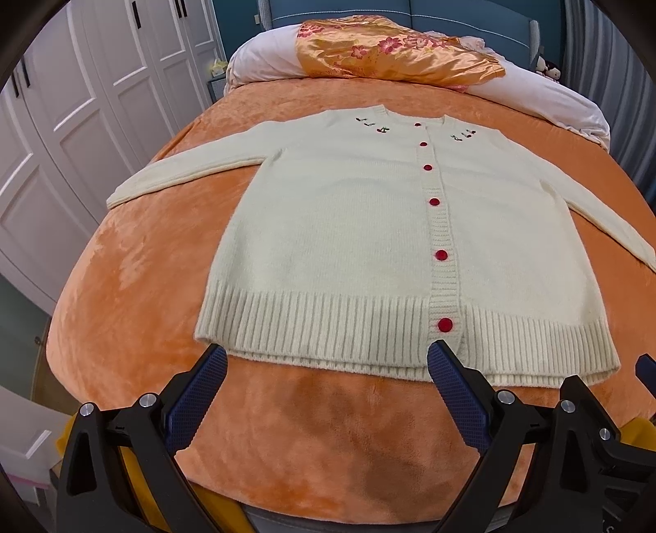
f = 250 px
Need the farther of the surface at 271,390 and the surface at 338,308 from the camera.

Looks like the surface at 338,308.

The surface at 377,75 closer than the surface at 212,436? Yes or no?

No

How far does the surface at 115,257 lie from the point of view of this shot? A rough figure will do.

Maybe 0.29 meters.

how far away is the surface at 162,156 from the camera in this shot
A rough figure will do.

Around 0.46 meters.

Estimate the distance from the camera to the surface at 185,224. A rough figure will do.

I'd estimate 0.31 meters.

